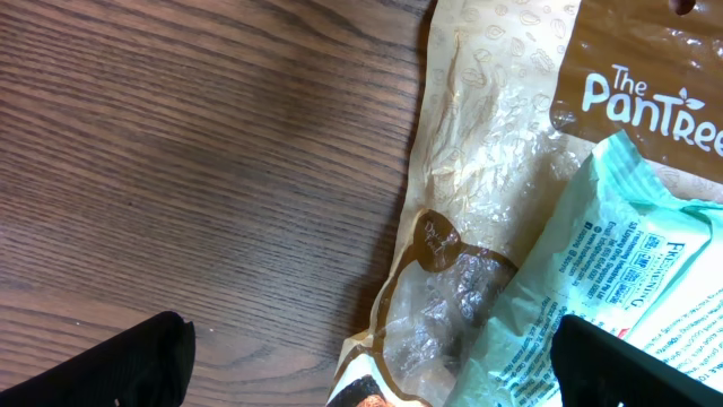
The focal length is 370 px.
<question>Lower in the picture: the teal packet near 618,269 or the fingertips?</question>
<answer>the fingertips</answer>
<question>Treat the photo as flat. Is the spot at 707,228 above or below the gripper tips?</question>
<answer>above</answer>
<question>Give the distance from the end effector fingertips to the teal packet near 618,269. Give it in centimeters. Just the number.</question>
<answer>6.8</answer>
